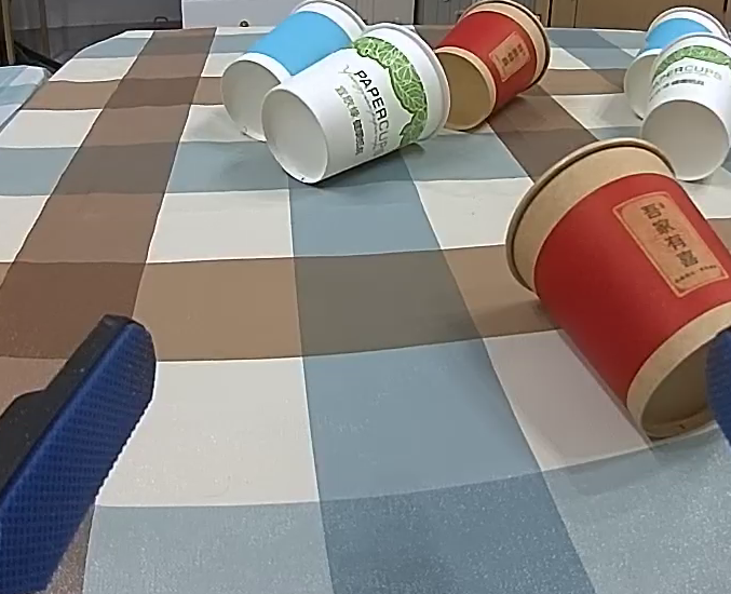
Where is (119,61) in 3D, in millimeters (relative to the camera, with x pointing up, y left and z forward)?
(215, 243, 583)

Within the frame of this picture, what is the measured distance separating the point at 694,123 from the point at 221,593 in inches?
14.07

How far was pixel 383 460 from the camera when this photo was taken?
22.3 cm

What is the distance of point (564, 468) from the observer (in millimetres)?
216

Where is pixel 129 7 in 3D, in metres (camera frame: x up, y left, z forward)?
(1.011, 0.896, 2.163)

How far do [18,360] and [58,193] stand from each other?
151 millimetres

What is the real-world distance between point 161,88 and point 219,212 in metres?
0.223

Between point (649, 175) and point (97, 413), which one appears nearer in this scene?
point (97, 413)

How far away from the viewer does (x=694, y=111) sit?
35.6cm

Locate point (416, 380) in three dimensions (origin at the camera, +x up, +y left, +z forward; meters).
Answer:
(-0.032, -0.019, 0.254)

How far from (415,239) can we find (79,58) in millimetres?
449

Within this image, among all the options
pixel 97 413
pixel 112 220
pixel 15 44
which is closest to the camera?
pixel 97 413

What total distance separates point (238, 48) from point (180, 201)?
309 millimetres

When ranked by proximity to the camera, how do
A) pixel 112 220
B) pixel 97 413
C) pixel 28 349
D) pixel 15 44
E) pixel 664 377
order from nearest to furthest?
pixel 97 413, pixel 664 377, pixel 28 349, pixel 112 220, pixel 15 44

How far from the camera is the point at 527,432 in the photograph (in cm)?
23.0

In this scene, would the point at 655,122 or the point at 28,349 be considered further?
the point at 655,122

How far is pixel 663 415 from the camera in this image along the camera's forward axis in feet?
0.688

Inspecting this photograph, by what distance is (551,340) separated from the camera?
27.0 centimetres

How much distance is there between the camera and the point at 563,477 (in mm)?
213

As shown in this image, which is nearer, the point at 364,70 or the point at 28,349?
the point at 28,349

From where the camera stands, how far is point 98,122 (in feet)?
1.495

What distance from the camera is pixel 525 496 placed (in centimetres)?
20.8

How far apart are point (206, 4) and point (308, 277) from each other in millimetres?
1647
